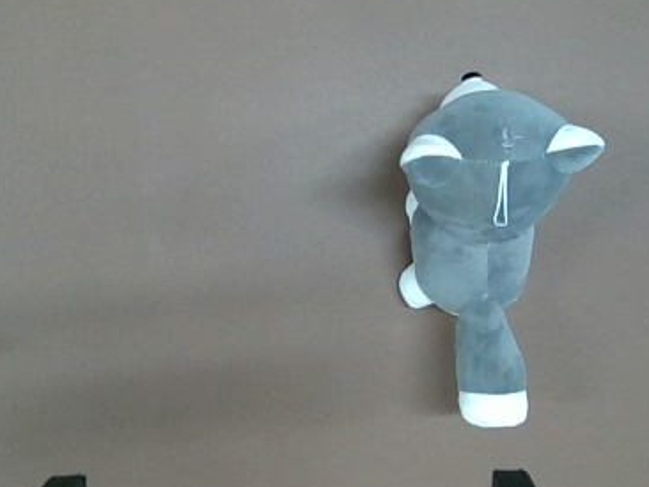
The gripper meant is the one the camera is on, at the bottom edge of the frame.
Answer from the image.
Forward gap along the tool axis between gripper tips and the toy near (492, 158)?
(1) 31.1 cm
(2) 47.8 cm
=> 1
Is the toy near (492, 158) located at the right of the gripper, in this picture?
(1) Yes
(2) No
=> 1
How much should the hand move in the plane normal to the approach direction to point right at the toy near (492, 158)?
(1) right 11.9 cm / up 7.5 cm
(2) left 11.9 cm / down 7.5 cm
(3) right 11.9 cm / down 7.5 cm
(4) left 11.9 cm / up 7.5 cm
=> 1
